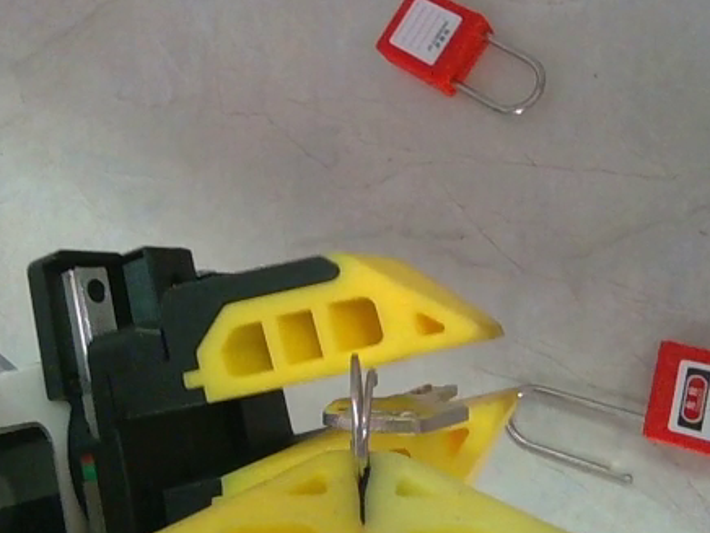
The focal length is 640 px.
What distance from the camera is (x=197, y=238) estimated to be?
0.396 m

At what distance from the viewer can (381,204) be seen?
336mm

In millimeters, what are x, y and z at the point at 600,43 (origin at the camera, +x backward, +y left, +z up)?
(-292, -113, 103)

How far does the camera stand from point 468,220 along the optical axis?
1.025ft

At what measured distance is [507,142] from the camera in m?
0.307

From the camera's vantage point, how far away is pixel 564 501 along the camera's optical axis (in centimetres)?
27.6

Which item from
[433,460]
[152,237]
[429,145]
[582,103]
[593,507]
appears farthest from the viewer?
[152,237]

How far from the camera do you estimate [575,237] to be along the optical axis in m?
0.287

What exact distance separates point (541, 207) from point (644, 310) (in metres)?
0.063

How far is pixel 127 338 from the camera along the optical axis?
0.142 metres

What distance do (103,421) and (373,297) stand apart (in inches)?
2.62

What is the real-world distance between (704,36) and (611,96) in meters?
0.044

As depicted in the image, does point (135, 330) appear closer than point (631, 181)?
Yes

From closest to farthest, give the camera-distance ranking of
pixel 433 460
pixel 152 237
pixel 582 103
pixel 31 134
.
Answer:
pixel 433 460, pixel 582 103, pixel 152 237, pixel 31 134

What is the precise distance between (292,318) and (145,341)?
33 mm

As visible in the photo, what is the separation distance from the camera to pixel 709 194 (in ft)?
0.864

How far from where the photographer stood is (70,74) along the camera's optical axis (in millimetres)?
479

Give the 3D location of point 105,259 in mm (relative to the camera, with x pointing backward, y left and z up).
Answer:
(-161, 63, 2)

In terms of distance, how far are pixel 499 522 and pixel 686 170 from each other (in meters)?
0.243

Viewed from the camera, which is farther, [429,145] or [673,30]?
[429,145]

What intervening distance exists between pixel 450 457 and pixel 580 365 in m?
0.166

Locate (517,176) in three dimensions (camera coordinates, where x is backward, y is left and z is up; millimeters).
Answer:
(-303, -77, 43)

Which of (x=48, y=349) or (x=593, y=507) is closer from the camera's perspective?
(x=48, y=349)
